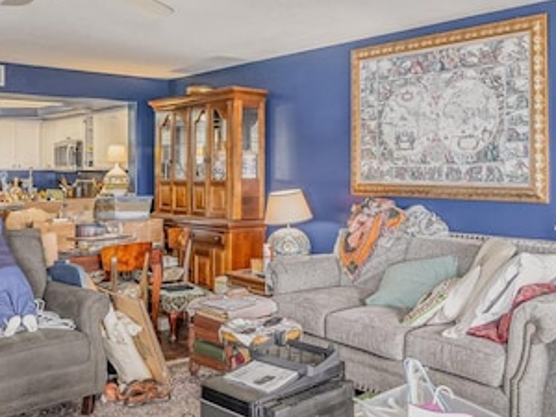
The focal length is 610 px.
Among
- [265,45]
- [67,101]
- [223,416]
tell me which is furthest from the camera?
[67,101]

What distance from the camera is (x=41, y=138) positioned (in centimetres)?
946

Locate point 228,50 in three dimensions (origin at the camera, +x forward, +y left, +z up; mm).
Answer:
(5426, 434, 1426)

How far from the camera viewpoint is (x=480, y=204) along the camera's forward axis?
13.3 feet

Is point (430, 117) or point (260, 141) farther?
point (260, 141)

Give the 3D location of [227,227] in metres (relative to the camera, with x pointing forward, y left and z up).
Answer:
(5.67, 0.46, -0.16)

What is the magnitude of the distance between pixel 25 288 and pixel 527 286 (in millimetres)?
2621

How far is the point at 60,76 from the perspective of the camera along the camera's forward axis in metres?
6.37

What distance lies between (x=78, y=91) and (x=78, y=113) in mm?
2176

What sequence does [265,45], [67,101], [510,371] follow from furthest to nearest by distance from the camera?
[67,101] > [265,45] > [510,371]

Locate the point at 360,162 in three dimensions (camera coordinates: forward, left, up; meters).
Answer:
(4.85, -0.67, 0.38)

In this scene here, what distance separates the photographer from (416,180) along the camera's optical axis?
441cm

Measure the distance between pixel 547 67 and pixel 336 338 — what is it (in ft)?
6.86

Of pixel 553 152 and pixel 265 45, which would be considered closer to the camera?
pixel 553 152

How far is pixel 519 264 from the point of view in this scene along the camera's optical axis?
3082 millimetres

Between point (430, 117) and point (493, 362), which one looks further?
point (430, 117)

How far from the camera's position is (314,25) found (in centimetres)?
436

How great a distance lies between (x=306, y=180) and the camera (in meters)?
5.44

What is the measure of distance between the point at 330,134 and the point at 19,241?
2.57 m

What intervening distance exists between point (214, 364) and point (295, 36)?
8.38 feet

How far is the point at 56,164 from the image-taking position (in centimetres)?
912

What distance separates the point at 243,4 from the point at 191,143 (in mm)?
2560

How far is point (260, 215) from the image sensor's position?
590 cm
